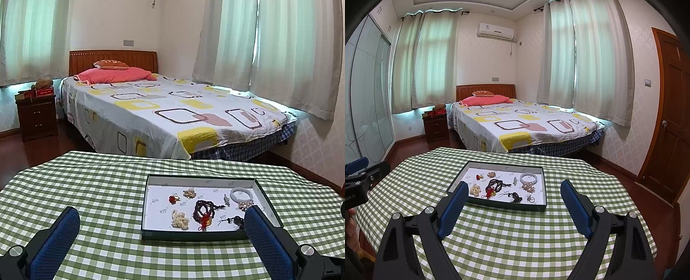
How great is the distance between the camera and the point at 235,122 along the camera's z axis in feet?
3.61

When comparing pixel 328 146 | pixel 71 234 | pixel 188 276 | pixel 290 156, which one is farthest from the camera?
pixel 290 156

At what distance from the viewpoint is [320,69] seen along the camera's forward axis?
127.6 cm

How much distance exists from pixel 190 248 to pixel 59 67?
7.841ft

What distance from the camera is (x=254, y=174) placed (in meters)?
0.70

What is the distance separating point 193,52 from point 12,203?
2.52m

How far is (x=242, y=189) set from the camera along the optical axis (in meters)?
0.56

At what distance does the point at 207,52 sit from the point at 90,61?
4.758 feet

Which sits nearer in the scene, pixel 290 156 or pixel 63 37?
pixel 290 156

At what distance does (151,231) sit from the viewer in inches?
14.29

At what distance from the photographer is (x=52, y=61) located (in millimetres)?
1934

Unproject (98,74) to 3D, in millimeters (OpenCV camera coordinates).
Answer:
(-808, -731, 2035)

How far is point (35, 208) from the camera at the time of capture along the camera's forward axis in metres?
0.40

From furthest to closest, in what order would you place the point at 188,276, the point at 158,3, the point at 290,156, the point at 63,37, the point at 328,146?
the point at 158,3
the point at 63,37
the point at 290,156
the point at 328,146
the point at 188,276

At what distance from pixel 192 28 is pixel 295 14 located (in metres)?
1.40

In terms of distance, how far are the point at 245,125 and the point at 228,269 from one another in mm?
936

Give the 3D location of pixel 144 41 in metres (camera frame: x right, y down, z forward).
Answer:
(-0.413, -1.501, 2.765)

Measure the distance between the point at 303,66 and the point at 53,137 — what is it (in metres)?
2.61

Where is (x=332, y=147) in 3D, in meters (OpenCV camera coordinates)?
(1.444, 0.042, 1.381)

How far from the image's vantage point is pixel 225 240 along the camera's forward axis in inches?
15.22

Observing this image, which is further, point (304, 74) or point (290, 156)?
point (290, 156)

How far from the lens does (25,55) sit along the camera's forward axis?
168.5 centimetres

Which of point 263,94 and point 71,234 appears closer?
point 71,234
